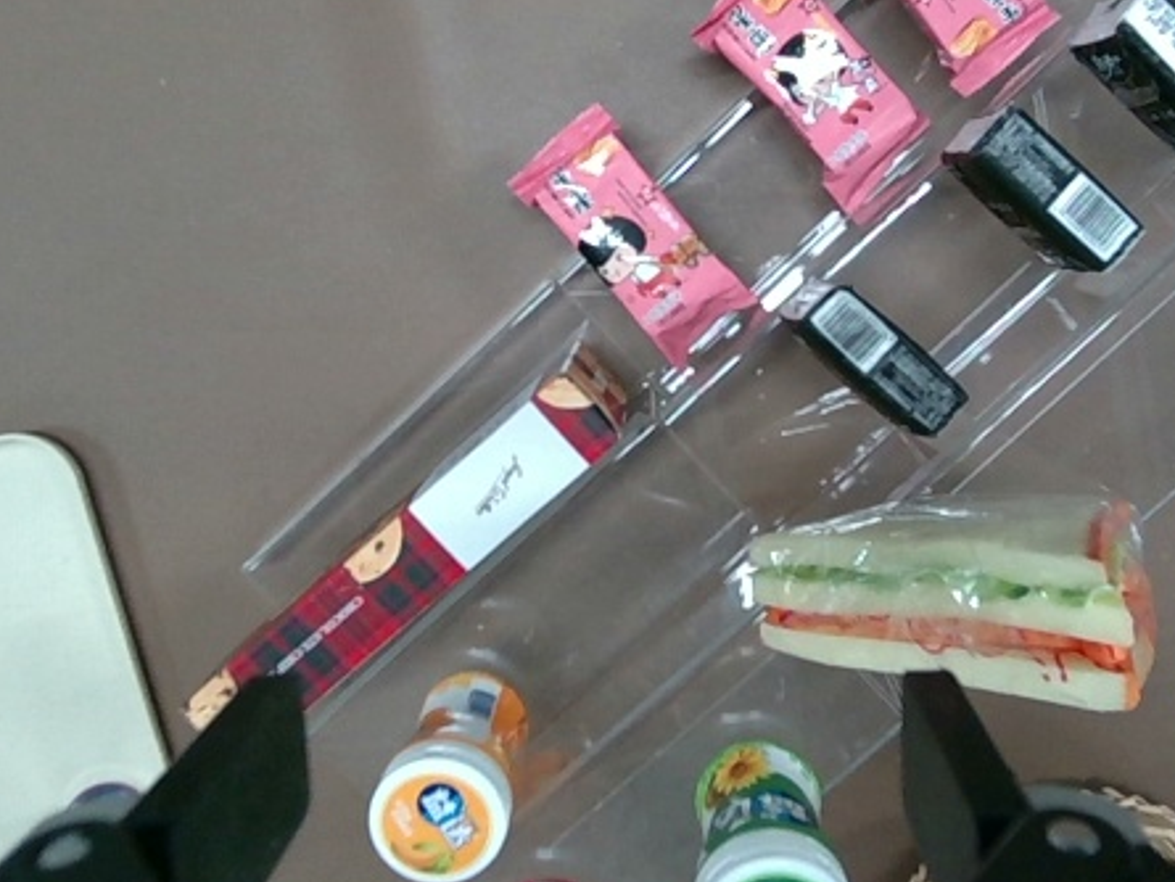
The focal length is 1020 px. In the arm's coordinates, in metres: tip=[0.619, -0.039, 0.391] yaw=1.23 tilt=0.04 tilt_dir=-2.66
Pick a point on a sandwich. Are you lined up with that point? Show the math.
Sandwich: at (1020, 595)
Spot straight below the gripper: (682, 369)
Error right in the image ≈ 0.111 m
Error up in the image ≈ -0.048 m
Image right, in the arm's axes = (cos(yaw), sin(yaw)) = (cos(1.23), sin(1.23)) = (0.334, 0.942)
Image up, in the arm's axes = (-sin(yaw), cos(yaw)) = (-0.942, 0.334)
Move = error right × image right + error up × image up = 0.111 × (0.334, 0.942) + (-0.048) × (-0.942, 0.334) = (0.082, 0.089) m
Target = tip + move = (0.619, -0.039) + (0.082, 0.089) = (0.701, 0.050) m
Distance to move = √(0.082² + 0.089²) = 0.121 m
Lined up (within 0.02 m)? 0.121 ≥ 0.02, so no
